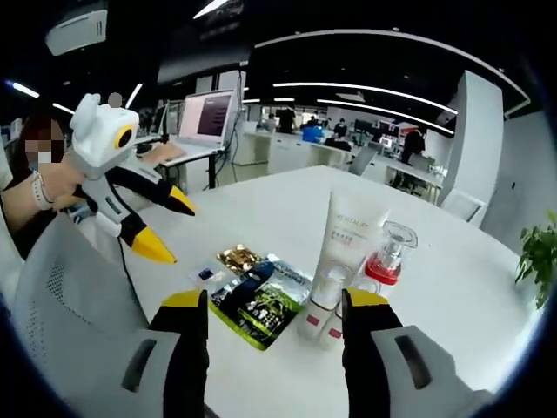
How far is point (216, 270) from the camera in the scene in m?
0.300

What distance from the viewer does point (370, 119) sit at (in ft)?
13.420

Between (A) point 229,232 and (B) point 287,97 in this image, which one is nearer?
(A) point 229,232

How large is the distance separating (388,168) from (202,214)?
233.5 cm

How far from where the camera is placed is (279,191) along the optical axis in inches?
26.71

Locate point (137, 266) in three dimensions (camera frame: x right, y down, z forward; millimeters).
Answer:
(-263, 106, 266)

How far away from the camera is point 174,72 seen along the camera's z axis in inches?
22.81

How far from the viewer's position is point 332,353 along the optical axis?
0.174 meters

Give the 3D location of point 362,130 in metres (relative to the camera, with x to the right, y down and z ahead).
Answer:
(2.337, -2.147, 4.229)

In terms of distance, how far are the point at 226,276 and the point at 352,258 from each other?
211 millimetres

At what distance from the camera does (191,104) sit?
2.308 feet

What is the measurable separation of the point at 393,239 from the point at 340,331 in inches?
4.25

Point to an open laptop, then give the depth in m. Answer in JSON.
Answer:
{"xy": [203, 122], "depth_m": 0.681}

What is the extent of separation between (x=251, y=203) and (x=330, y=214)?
40.4 centimetres

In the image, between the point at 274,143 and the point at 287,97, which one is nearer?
the point at 274,143

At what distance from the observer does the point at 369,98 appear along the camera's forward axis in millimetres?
3843

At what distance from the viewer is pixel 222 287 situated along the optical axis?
0.867 feet

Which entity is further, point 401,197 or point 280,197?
point 401,197
